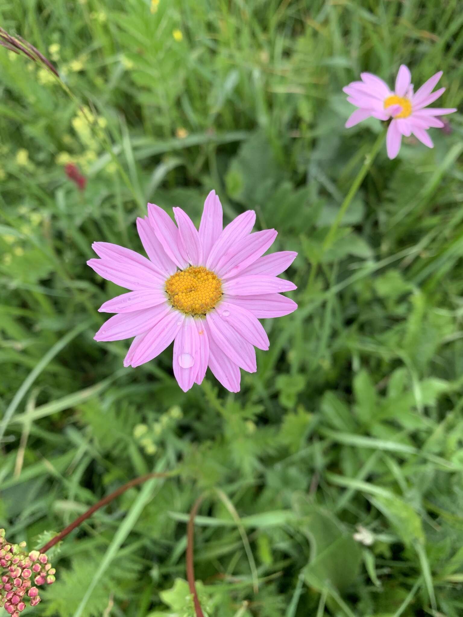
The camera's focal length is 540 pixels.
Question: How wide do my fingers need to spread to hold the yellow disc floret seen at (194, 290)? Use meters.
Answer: 0.017m

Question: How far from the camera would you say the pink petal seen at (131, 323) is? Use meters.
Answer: 0.158m

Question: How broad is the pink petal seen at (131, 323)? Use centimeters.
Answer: 0.7cm

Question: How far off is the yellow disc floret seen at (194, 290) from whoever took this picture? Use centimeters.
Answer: 16.6cm

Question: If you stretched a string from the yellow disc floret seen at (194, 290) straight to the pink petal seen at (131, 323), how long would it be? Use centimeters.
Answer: 2.2cm

